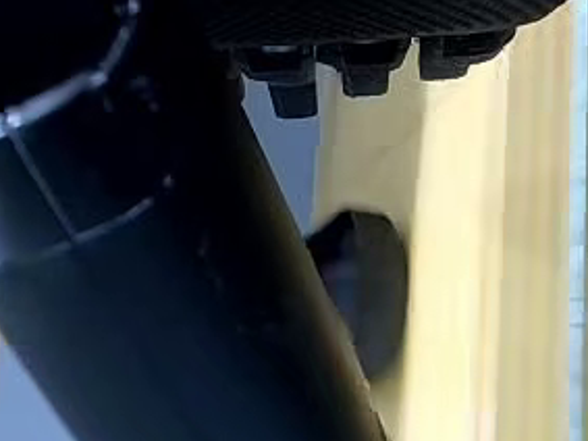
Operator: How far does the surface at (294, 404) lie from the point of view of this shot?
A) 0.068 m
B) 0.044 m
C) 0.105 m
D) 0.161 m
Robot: A
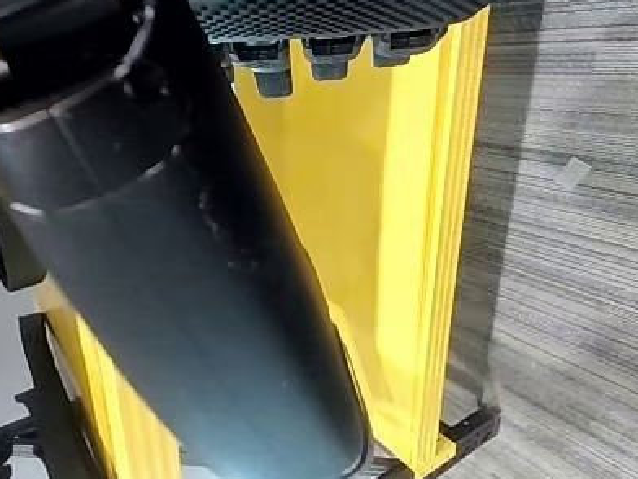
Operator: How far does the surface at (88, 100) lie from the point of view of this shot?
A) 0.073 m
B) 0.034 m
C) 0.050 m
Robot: C
